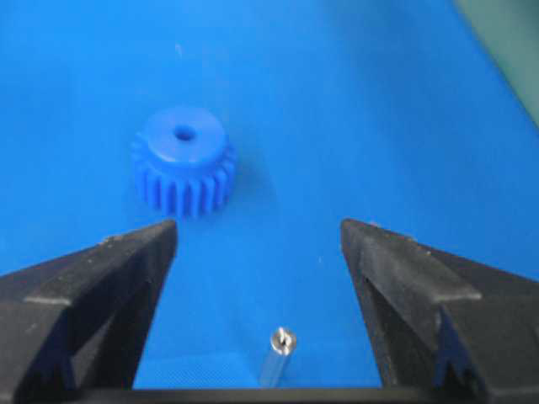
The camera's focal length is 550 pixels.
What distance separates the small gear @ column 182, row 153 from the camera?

12 inches

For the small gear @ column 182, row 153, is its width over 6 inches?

no

